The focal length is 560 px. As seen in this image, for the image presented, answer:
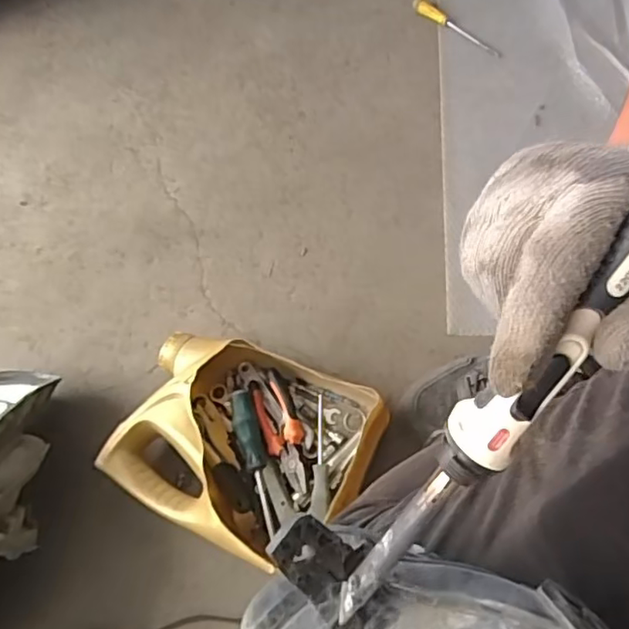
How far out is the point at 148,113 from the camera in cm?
101.5

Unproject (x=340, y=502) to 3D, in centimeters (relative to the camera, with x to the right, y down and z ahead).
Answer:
(3.8, 19.7, 63.9)

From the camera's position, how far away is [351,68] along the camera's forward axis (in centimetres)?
96.3

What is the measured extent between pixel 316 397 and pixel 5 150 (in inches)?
27.56

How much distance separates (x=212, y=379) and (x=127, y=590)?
246mm

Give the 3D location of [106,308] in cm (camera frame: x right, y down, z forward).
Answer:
(-27.7, -1.8, 88.7)

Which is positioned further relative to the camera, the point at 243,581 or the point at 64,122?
the point at 64,122

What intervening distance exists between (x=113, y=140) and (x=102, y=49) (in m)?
0.21

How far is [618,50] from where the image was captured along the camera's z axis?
88.1cm

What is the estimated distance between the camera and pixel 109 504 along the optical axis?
77.7cm

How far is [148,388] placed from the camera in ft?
2.71

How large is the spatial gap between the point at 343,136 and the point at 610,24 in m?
0.54

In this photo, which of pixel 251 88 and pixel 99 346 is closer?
pixel 99 346

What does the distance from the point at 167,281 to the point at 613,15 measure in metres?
0.91

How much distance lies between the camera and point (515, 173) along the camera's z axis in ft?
0.71

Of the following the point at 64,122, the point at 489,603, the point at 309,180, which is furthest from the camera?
the point at 64,122

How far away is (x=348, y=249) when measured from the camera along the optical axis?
2.720 feet

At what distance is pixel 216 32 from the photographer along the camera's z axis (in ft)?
3.48

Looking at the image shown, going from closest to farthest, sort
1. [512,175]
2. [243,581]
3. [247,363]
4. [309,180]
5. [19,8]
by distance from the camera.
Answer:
[512,175] → [243,581] → [247,363] → [309,180] → [19,8]

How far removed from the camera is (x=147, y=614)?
722mm

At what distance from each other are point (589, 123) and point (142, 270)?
0.74 meters

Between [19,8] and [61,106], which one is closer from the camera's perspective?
[61,106]

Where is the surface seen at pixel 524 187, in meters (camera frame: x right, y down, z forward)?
(0.084, -0.051, 0.206)
